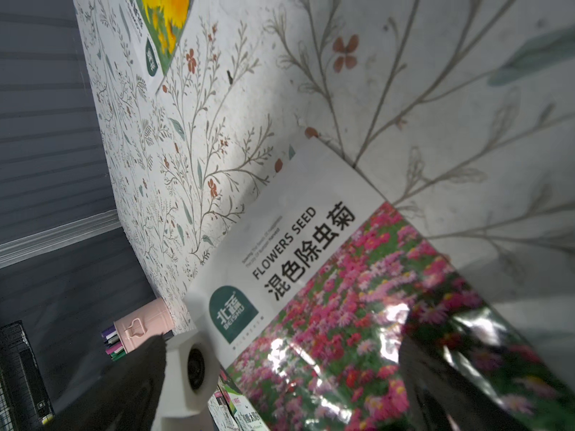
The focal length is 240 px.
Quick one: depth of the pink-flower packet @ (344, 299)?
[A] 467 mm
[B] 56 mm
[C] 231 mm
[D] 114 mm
D
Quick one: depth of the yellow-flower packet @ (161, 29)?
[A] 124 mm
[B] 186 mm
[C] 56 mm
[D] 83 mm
B
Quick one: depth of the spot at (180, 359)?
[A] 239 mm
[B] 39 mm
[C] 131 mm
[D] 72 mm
C
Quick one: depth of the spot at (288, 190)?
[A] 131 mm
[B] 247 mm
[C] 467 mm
A
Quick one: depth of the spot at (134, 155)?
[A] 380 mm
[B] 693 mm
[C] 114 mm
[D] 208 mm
A
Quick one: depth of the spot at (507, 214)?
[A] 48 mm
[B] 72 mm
B
